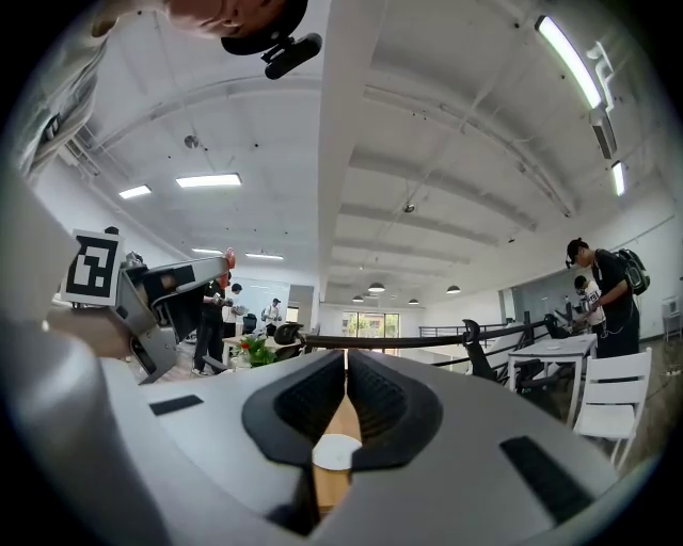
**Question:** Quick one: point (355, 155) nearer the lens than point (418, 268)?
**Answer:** yes

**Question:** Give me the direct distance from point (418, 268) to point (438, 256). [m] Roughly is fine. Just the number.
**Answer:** 1.3

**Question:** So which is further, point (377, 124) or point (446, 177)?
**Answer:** point (446, 177)

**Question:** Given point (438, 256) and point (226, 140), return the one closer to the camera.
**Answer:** point (226, 140)

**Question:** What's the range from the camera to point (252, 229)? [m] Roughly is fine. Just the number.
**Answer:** 4.8

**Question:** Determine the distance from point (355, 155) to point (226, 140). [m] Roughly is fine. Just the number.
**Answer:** 2.3

